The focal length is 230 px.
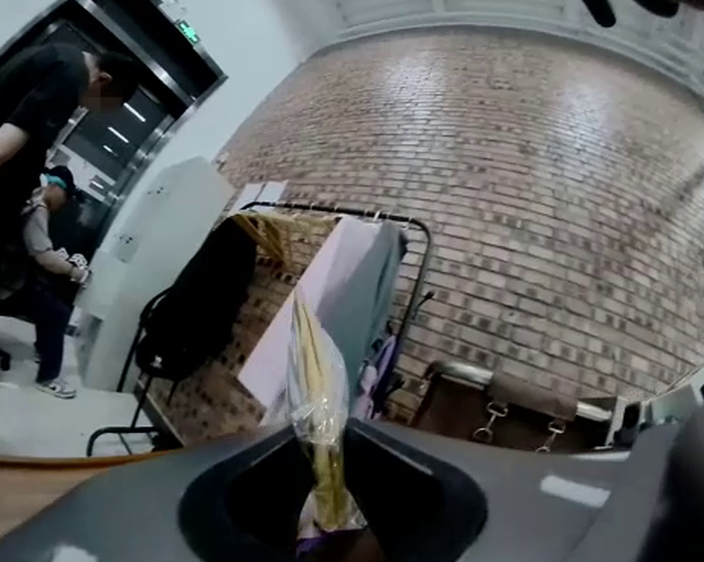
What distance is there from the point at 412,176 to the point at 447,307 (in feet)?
2.420

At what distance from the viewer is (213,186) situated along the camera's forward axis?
60.55 inches

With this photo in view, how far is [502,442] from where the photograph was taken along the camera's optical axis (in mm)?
273

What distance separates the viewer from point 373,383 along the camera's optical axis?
1.789 ft

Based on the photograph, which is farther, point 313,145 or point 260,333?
point 313,145

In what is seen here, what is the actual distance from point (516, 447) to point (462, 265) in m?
0.766

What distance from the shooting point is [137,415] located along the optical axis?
0.741 metres

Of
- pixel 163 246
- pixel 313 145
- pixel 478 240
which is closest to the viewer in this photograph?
pixel 478 240

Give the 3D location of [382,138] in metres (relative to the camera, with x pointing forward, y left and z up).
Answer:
(1.421, -0.213, 0.931)

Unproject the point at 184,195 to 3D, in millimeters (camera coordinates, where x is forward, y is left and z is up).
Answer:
(1353, 1151, 647)

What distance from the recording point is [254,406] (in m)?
0.933

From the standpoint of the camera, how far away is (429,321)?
2.882 ft

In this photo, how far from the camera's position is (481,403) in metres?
0.308

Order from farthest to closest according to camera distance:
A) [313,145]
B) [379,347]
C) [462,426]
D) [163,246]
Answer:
[313,145] > [163,246] > [379,347] > [462,426]

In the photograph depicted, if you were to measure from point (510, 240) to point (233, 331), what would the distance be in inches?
56.26

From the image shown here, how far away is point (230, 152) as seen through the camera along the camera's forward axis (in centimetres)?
215.0

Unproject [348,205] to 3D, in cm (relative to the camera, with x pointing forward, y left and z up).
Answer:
(125.4, 1.2, 41.4)

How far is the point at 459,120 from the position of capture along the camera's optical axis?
4.294 ft

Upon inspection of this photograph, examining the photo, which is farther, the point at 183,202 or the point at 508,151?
the point at 183,202

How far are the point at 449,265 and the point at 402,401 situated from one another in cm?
58.1

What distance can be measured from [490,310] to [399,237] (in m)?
0.473

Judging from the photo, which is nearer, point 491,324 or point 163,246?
point 491,324

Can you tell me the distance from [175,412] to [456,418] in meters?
1.544
